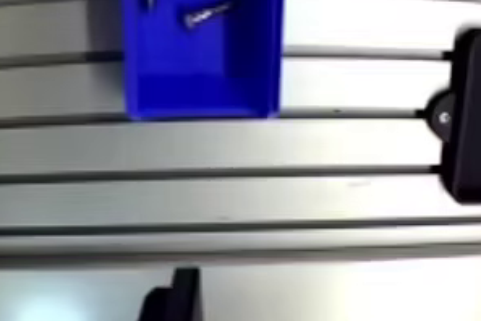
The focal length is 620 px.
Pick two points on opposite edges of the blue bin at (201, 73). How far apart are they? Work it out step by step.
Physical size ≈ 10.0 cm
Opposite edges: (122, 8), (280, 8)
Size in the image = 280 - 122 = 158 px
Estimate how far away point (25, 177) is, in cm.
50.2
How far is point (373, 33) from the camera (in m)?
0.459
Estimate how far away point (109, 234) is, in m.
0.528
